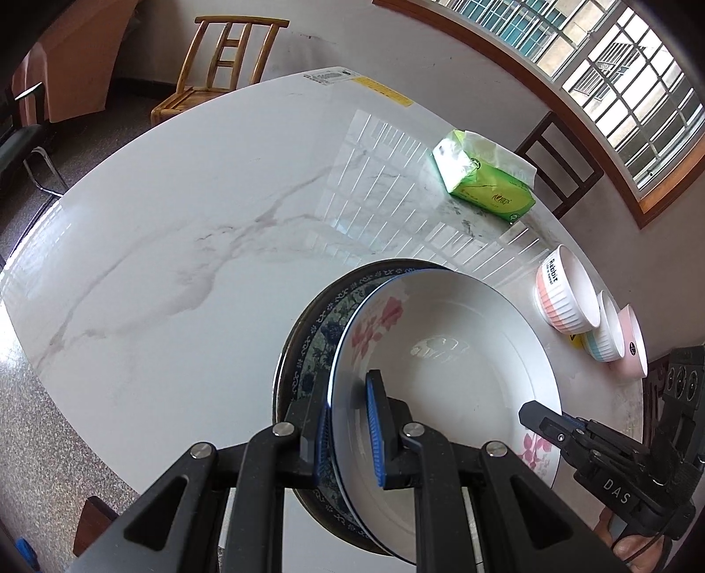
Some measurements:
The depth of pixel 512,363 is 17 cm.
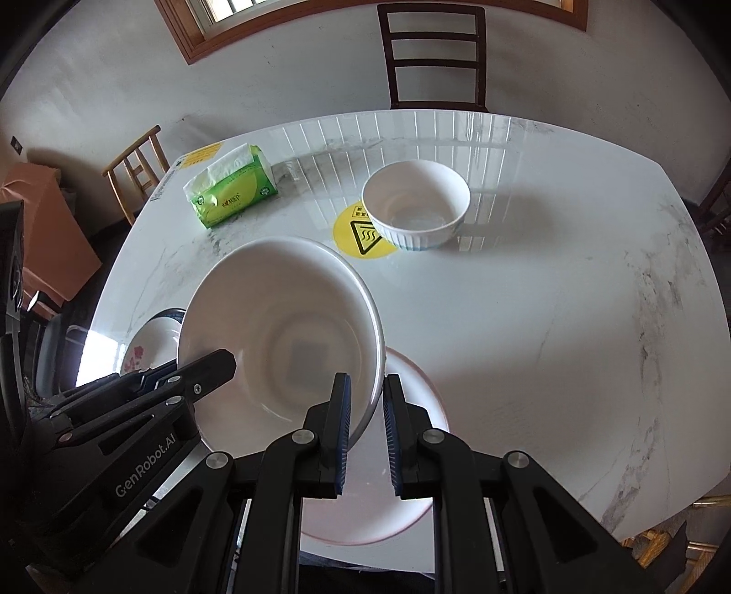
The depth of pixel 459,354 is 26 cm.
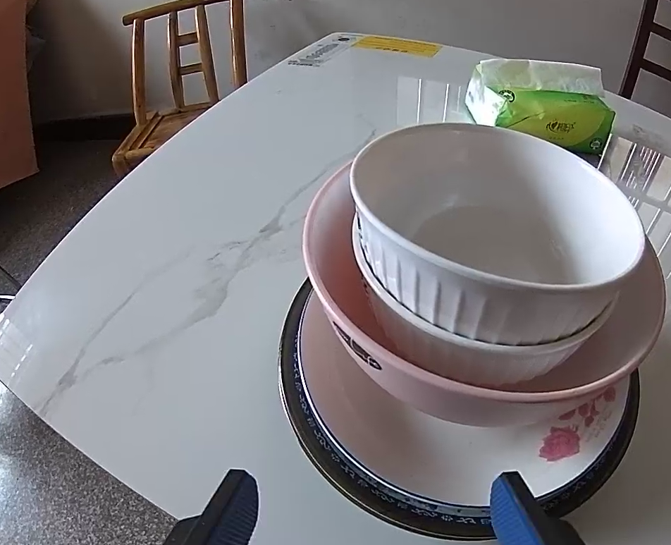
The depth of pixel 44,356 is 27 cm.
